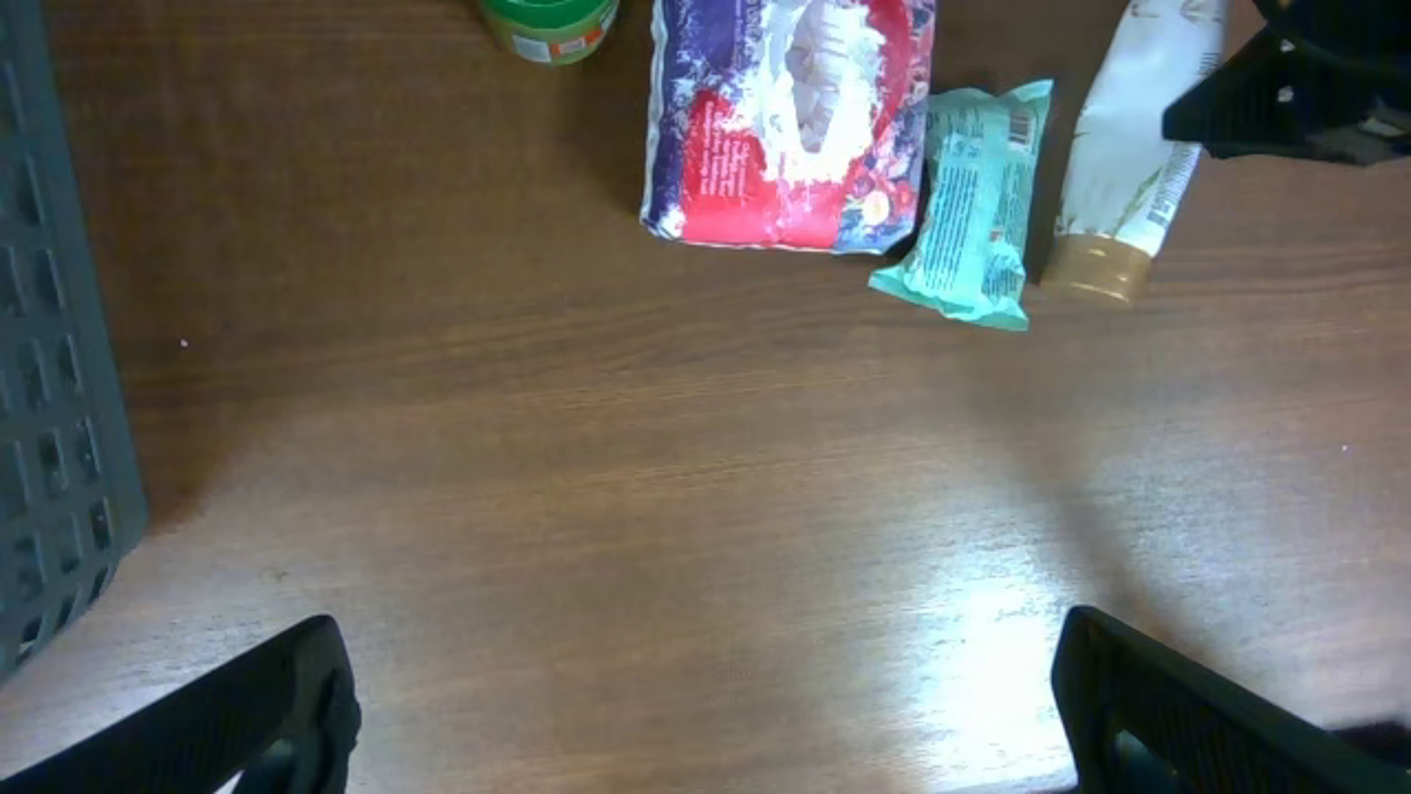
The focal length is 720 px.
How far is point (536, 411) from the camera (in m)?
0.38
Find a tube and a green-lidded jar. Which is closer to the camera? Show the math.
Tube: pixel (1129, 168), depth: about 35.2 cm
Green-lidded jar: pixel (552, 31), depth: about 29.5 cm
Comparison: 29.5 < 35.2
Closer: green-lidded jar
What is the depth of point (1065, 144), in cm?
39.6
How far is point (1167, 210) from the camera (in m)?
0.36
